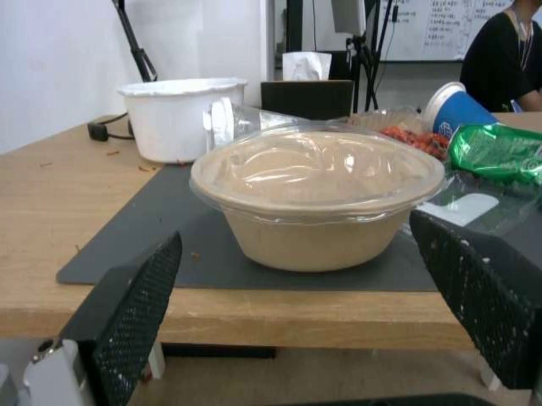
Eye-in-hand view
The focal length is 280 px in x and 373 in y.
Which one's further back, the spot at pixel (506, 145) or the beige lidded plate @ (316, 192)? -> The spot at pixel (506, 145).
Measure the spot at pixel (431, 372) to the beige lidded plate @ (316, 192), straight line. A rough figure will do. -> 111 centimetres.
How far back from the lens is the spot at pixel (432, 120)? A rough figure will do. -> 49 centimetres.
Estimate how far from the lens the spot at pixel (247, 384) is. A rough figure will do. -> 103 centimetres.
distance from camera to the spot at pixel (58, 246)? A rough figure will do. -> 28 centimetres.
